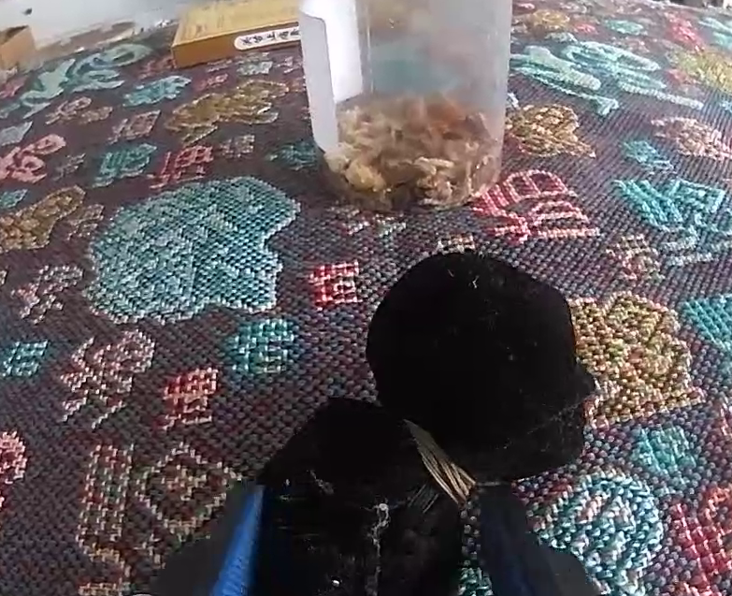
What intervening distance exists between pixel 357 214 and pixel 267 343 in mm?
77

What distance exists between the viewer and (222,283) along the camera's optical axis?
0.210 m

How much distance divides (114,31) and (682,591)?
2912 mm

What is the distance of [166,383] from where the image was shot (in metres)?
0.177

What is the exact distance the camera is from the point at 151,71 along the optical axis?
16.20 inches

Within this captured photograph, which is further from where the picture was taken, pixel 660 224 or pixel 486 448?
pixel 660 224

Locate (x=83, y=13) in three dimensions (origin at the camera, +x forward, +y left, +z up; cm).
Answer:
(243.8, 142.6, 148.3)

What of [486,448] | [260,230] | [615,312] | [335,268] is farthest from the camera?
[260,230]

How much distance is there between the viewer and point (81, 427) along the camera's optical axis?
0.167 metres

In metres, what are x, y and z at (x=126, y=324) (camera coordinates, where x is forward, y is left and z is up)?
(0.200, 0.088, -0.008)

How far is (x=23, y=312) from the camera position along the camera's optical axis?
0.212 m

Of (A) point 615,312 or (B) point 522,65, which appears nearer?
(A) point 615,312

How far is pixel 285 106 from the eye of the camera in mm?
322

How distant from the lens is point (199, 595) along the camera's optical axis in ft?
0.246

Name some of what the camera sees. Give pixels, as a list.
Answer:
- black velvet pouch (422, 442)
- clear jar (406, 59)

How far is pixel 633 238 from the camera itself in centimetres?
21.3

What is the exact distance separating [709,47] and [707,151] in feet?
0.771

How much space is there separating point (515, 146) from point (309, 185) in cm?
10.3
